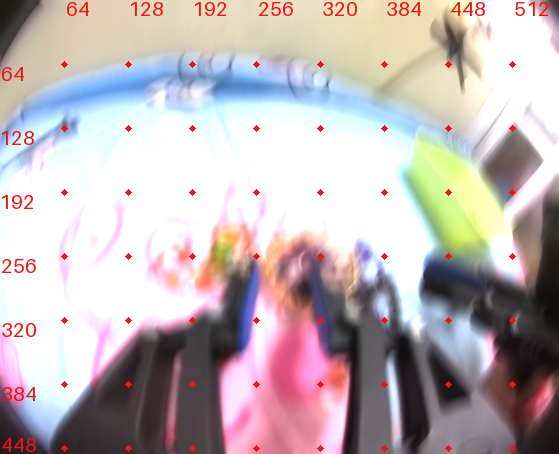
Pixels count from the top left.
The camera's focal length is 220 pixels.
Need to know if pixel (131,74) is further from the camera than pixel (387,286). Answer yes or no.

yes

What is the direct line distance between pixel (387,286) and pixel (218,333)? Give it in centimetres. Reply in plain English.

About 11.8cm, straight-line.

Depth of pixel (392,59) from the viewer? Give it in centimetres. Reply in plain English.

The camera is 26.8cm from pixel (392,59).

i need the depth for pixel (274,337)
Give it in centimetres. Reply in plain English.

Maybe 11.1cm.

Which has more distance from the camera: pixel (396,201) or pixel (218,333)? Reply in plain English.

Pixel (396,201), I'd say.

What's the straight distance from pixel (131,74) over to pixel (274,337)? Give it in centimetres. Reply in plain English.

Roughly 36.7cm.

